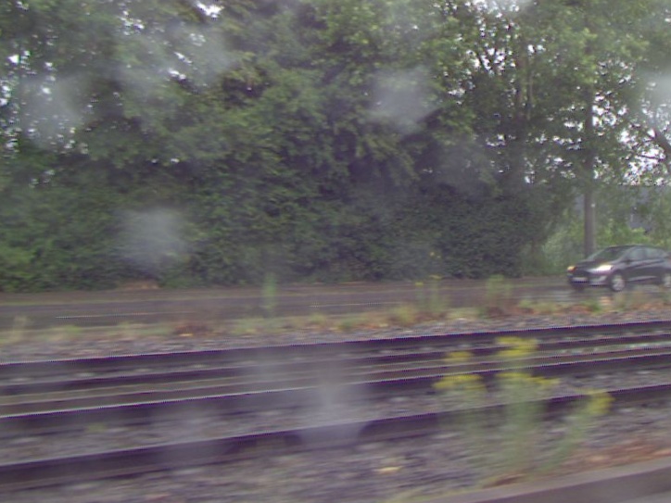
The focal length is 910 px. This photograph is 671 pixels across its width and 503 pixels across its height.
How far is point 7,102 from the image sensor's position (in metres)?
25.2

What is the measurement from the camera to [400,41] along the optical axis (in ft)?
109

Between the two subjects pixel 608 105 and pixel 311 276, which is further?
pixel 608 105

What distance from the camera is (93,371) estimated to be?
32.2ft

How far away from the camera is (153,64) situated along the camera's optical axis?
89.9 ft

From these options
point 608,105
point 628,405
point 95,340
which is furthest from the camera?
point 608,105

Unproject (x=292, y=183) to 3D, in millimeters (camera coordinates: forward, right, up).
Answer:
(29242, -1386, 2089)

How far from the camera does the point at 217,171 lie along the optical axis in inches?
1099

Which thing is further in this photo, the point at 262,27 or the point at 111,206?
the point at 262,27

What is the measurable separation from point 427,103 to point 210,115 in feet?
26.5

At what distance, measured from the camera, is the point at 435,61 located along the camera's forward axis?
29378mm

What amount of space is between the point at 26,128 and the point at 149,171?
12.2 ft

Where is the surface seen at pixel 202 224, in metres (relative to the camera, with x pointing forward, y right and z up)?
(27.86, -4.05, 0.79)

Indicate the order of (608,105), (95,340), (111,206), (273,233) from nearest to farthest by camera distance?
1. (95,340)
2. (111,206)
3. (273,233)
4. (608,105)

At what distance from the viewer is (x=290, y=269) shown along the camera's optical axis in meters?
29.9

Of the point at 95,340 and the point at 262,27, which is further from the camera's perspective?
the point at 262,27

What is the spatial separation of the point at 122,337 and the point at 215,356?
1.51m

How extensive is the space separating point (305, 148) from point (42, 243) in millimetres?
8752

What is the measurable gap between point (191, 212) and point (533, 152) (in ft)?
57.8

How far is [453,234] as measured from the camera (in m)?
32.8

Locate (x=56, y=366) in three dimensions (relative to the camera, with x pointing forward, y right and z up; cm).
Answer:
(1009, -307, -120)

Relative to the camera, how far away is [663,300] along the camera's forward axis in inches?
693

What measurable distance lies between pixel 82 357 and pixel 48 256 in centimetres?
1597
